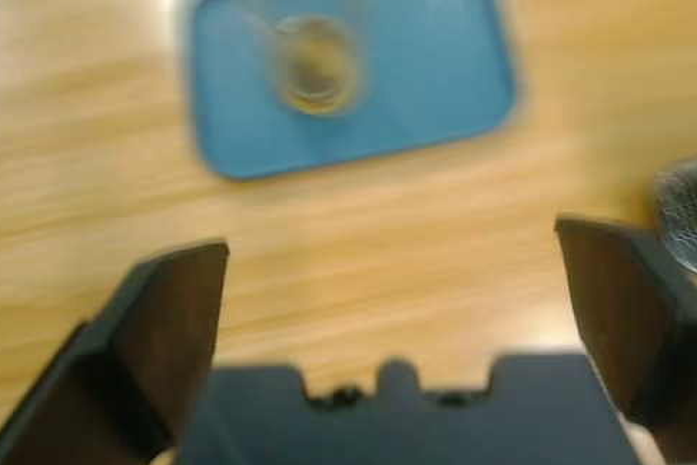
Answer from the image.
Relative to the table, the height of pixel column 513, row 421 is 24.2 cm.
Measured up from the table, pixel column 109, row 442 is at 21.3 cm.
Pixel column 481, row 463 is 24.5 cm above the table.
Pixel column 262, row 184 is 0.0 cm above the table.
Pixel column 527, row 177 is 0.0 cm above the table.
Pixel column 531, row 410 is 24.1 cm above the table.
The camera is 29.3 cm above the table.
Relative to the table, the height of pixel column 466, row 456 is 24.4 cm.
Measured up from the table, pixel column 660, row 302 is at 21.8 cm.
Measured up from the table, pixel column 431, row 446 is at 24.3 cm.
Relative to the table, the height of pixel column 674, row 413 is 21.2 cm.
